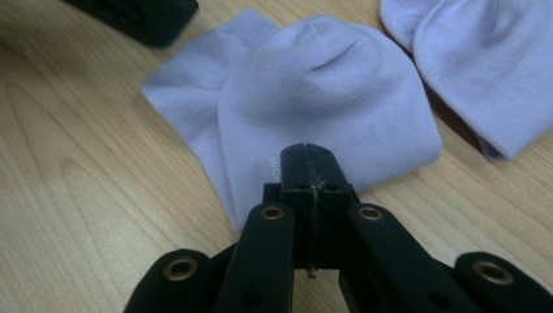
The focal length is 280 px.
- the spot at pixel (318, 281) camera distance: 3.9 inches
- the spot at pixel (128, 131) ↔ the spot at pixel (214, 86) distance: 1.6 inches
- depth to the spot at pixel (214, 86): 4.9 inches
- depth of the spot at pixel (484, 230): 4.4 inches
- measured depth of the spot at pixel (230, 218): 4.1 inches
- camera range to the spot at pixel (548, 158): 4.9 inches
